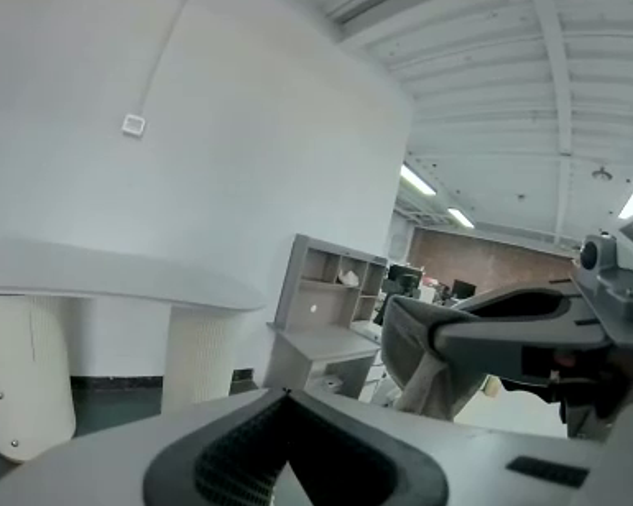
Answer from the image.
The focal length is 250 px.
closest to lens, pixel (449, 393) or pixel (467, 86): Pixel (449, 393).
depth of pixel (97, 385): 36 inches.
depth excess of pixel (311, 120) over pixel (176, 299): 34 inches.
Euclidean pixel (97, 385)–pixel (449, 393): 62 inches.
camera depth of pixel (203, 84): 42 inches.
